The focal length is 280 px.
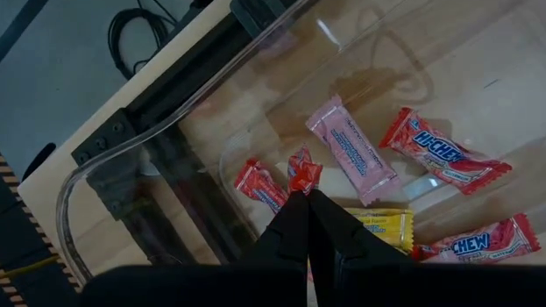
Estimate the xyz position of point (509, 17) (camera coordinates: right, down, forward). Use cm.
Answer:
(12.0, -6.9, 14.2)

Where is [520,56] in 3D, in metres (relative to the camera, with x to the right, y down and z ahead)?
(0.127, -0.050, 0.143)

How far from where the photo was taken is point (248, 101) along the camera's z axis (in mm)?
188

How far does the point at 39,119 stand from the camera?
1.39 metres

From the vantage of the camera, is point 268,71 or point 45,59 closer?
point 268,71

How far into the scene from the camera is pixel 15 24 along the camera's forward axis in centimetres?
132.2

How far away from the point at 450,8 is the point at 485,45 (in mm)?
27

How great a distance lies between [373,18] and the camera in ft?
0.52

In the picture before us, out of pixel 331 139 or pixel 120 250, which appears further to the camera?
pixel 120 250

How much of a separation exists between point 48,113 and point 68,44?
1.178 ft

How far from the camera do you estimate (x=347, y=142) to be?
0.17m

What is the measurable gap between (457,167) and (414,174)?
24mm

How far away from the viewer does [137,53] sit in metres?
1.16

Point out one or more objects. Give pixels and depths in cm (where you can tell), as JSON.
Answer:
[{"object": "pink sweet", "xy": [351, 149], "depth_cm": 16.9}, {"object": "small red wrapped candy", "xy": [303, 173]}]

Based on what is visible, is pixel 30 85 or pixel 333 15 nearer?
pixel 333 15

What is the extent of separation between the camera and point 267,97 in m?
0.18

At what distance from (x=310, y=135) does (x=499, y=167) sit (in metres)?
0.10

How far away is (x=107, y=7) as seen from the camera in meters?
1.16
